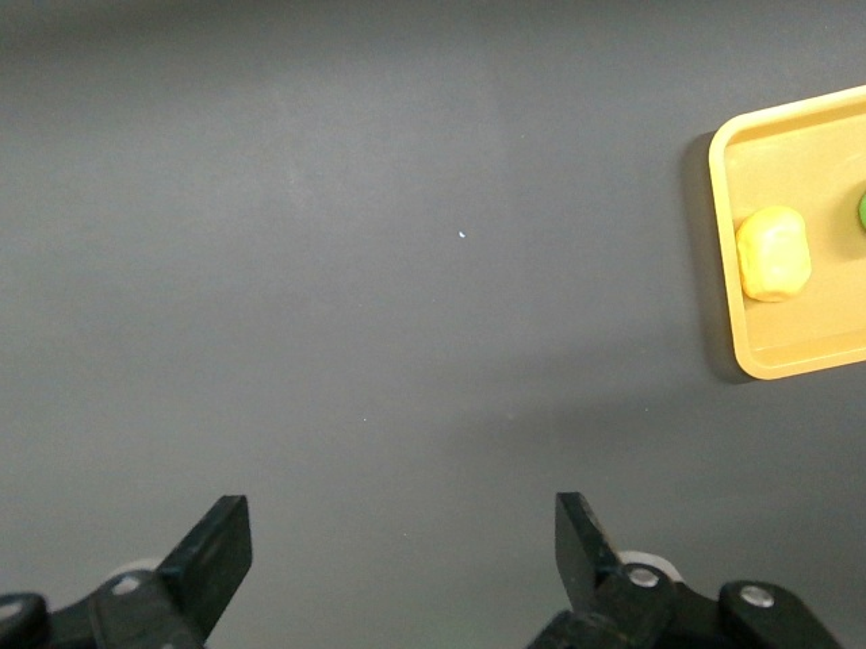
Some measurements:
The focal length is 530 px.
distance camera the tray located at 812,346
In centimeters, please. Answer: Around 54.1 centimeters.
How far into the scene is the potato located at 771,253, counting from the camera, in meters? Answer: Around 0.484 meters.
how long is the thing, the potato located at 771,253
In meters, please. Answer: Around 0.089 meters.
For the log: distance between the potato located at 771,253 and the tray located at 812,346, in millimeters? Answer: Around 132 millimeters.
